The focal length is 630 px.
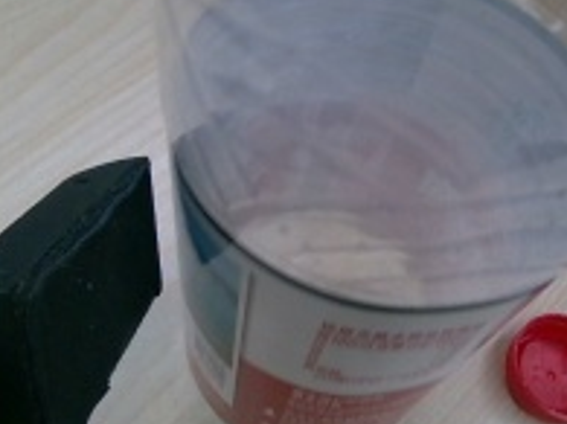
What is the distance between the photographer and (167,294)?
20.9 centimetres

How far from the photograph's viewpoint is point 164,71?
0.821 feet

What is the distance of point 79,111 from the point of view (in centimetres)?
24.3

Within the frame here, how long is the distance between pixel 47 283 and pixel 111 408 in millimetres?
129

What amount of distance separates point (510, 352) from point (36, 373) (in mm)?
159

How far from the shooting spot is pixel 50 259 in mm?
76

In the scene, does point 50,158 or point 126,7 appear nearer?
point 50,158

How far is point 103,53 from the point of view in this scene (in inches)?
10.17

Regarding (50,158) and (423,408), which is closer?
(423,408)

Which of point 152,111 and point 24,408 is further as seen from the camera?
point 152,111

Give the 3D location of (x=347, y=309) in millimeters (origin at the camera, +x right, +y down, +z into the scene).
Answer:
(9, 13, 85)

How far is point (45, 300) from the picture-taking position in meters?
0.073

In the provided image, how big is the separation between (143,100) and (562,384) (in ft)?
0.590

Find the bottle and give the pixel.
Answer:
(391,149)

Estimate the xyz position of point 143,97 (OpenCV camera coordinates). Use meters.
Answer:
(-0.053, -0.045, 0.248)

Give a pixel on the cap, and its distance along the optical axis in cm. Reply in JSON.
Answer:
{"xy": [562, 367], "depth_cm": 19.8}

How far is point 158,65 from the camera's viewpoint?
0.841 feet

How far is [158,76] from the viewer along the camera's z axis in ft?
0.832
